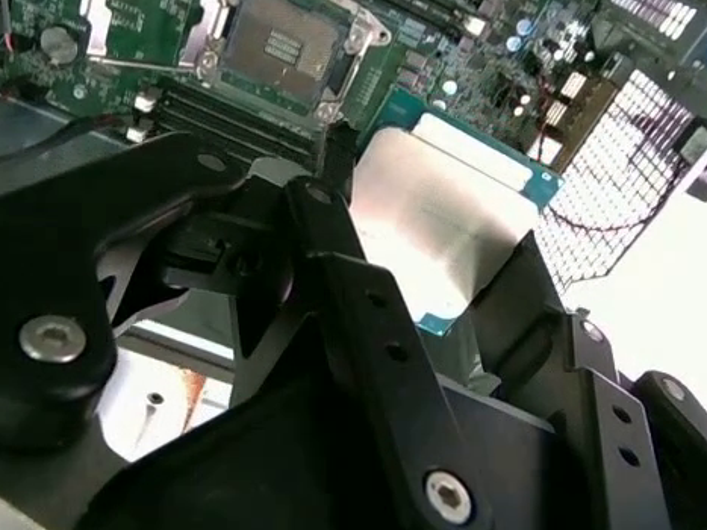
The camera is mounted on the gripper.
est. distance the spot at column 317, row 38 to the spot at column 436, row 264 (inches) ... 9
farther object (the spot at column 500, row 353 | the spot at column 317, row 38) ... spot at column 317, row 38
range to the spot at column 506, row 17 (inches) ... 12
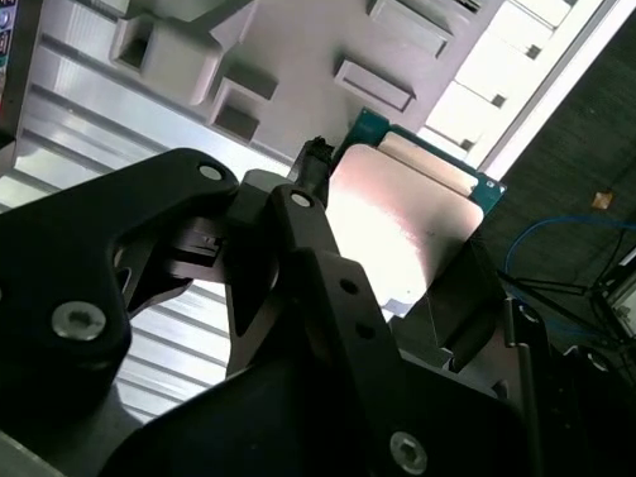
est. distance the spot at column 91, row 265 to the spot at column 72, row 136 (inches) ... 14
farther object (the spot at column 421, row 232 | the spot at column 91, row 265) ... spot at column 421, row 232
range to the spot at column 479, row 396 (inches) ... 4
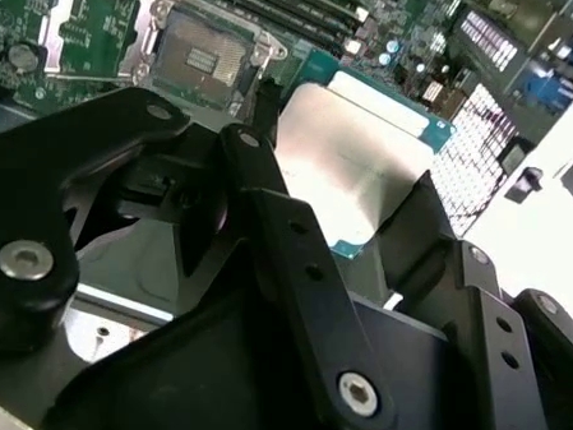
est. distance the spot at column 442, row 5 to the spot at column 216, row 163 (inches) ... 10
farther object (the spot at column 540, row 105 | the spot at column 238, row 28) ... spot at column 238, row 28
range to the spot at column 319, row 160 (inches) ... 6
